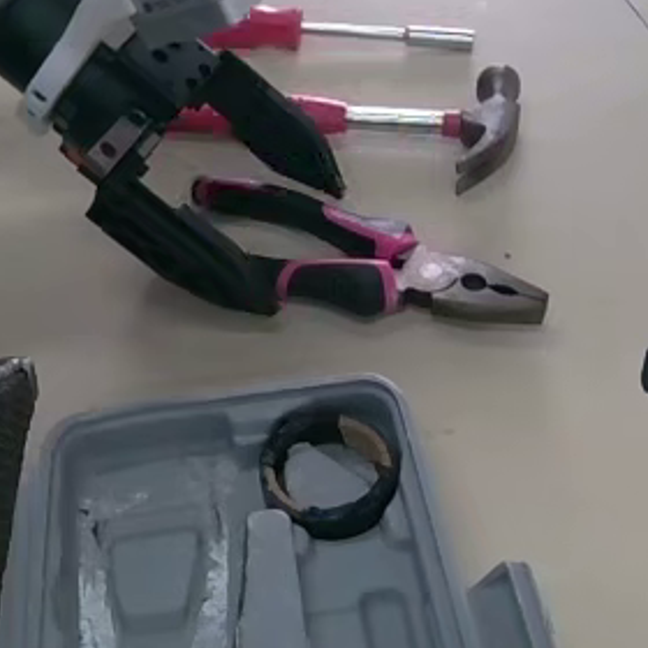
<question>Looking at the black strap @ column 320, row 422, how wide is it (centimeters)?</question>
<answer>4.4 cm</answer>
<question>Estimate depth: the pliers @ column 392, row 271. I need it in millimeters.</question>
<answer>346 mm</answer>
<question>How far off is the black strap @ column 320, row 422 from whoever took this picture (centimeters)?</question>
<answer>30.2 cm</answer>
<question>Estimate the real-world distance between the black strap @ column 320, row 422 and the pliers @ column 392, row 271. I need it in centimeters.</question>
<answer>7.5 cm</answer>
